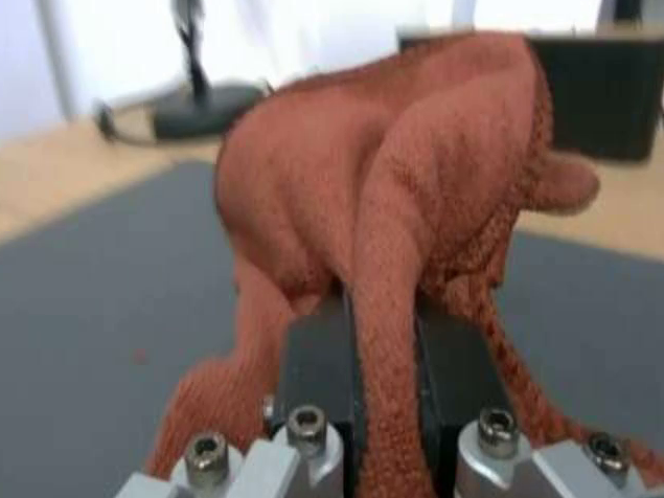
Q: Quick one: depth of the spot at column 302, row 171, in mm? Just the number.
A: 142
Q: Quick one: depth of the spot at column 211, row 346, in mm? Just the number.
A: 276
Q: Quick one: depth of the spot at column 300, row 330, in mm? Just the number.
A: 112
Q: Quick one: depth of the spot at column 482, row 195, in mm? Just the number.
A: 140
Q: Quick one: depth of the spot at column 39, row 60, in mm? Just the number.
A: 1023
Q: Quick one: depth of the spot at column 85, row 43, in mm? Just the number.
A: 1026
